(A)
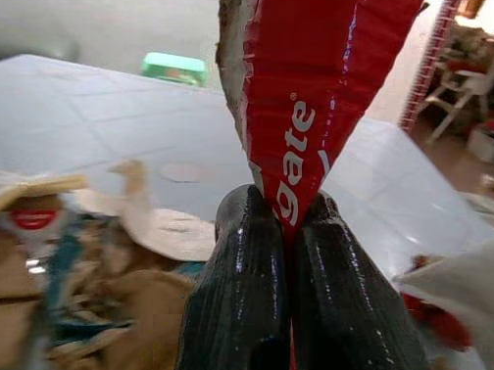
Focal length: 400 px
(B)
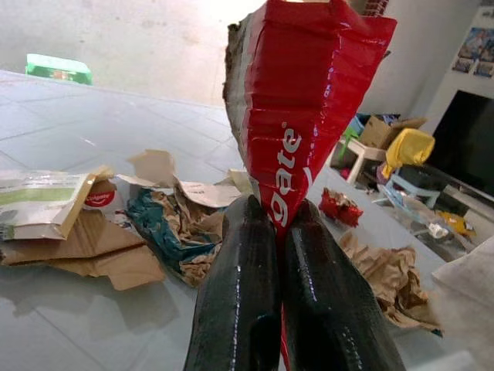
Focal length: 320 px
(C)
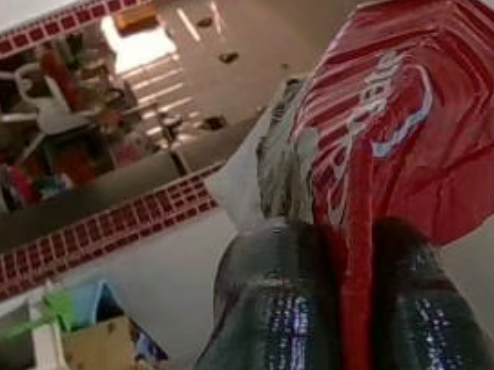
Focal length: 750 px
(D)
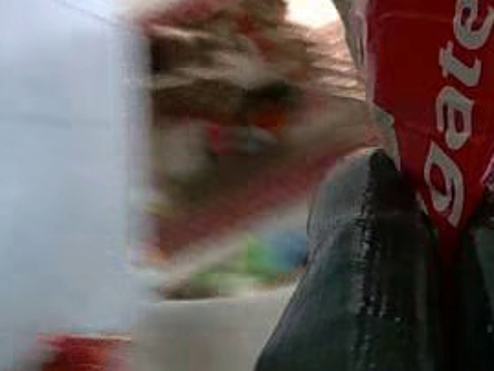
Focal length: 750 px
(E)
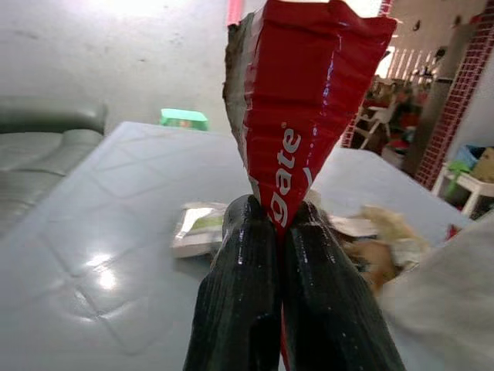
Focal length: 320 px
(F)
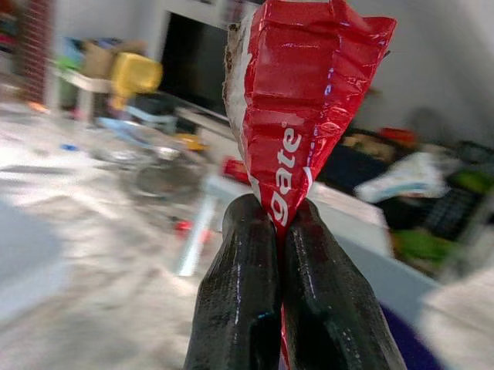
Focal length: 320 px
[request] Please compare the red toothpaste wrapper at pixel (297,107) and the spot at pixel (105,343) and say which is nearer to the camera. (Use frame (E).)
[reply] the red toothpaste wrapper at pixel (297,107)
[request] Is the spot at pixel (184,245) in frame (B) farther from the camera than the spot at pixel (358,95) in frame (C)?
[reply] yes
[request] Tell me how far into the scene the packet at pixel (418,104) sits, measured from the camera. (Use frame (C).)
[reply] about 11.1 centimeters
